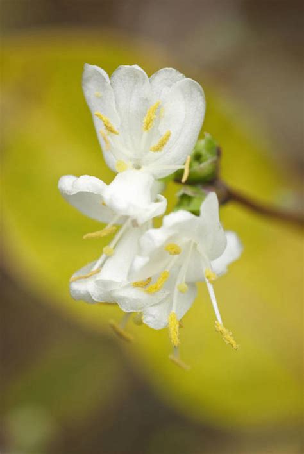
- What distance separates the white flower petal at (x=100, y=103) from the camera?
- roughly 9.6 cm
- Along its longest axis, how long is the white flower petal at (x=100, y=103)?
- roughly 1.1 cm
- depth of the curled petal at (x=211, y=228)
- roughly 9.0 cm
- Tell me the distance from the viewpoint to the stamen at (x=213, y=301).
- roughly 9.5 cm
